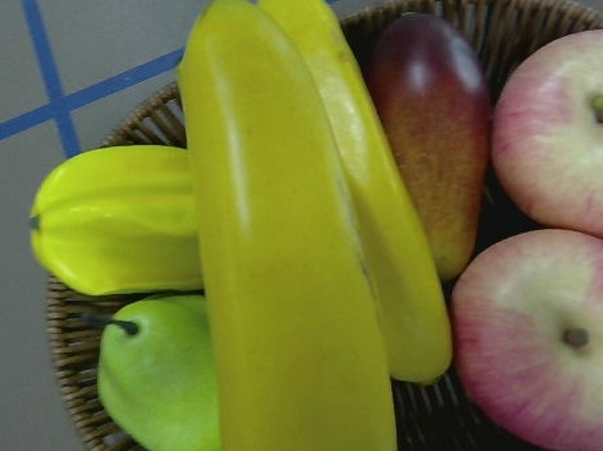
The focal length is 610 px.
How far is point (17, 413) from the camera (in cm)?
32.7
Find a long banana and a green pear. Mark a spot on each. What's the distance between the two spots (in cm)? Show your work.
Long banana: at (308, 411), depth ~ 12.6 cm
Green pear: at (156, 381), depth ~ 23.2 cm
Offset across the image ~ 5.5 cm
Depth offset = 23.2 - 12.6 = 10.6 cm
Distance = sqrt(offset across the image**2 + depth offset**2) = sqrt(5.5**2 + 10.6**2) = 11.9 cm
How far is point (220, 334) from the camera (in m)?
0.136
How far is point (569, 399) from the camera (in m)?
0.216
